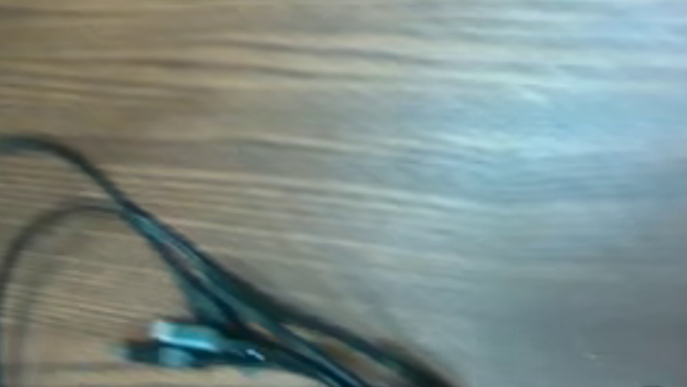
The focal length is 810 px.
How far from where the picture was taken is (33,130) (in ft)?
1.179

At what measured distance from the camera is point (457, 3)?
0.970ft

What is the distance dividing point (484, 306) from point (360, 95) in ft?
0.290

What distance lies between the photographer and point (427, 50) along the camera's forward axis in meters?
0.300

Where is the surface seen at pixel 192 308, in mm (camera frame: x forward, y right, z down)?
(336, -64, 48)

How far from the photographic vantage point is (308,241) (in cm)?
31.8

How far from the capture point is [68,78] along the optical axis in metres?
0.352

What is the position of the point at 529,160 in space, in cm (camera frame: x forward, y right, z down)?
(29.1, 6.3, -1.2)

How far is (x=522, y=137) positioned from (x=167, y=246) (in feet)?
0.493

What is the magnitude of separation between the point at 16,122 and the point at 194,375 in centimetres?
14.5

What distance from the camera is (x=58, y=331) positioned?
14.12 inches

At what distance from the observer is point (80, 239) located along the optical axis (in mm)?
353

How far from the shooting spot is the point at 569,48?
0.285 m

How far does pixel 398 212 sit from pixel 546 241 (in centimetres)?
5.3

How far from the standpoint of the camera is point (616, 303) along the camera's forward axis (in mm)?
284

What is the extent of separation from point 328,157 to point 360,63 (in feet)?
0.125

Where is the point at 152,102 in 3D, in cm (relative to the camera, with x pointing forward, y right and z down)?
(33.8, -8.3, -3.9)
